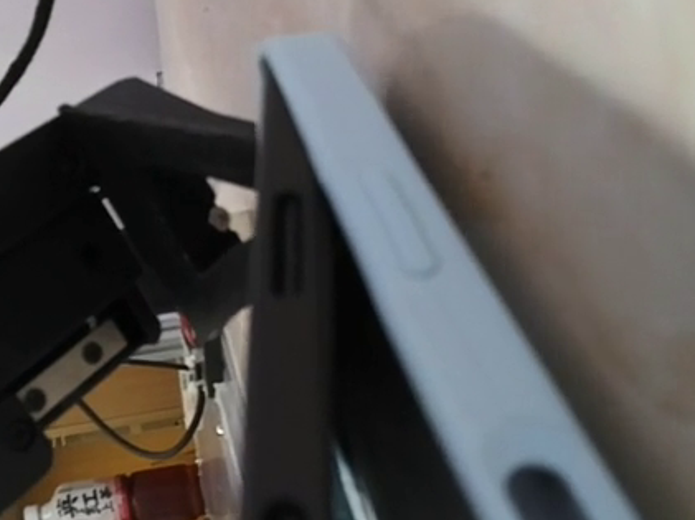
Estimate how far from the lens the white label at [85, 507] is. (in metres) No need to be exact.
0.97
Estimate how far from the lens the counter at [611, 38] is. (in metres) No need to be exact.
0.07
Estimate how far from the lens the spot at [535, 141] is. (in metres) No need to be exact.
0.09
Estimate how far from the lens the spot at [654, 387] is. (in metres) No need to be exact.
0.07
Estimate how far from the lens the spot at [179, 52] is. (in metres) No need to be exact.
0.47
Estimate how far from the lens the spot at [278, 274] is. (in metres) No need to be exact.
0.09
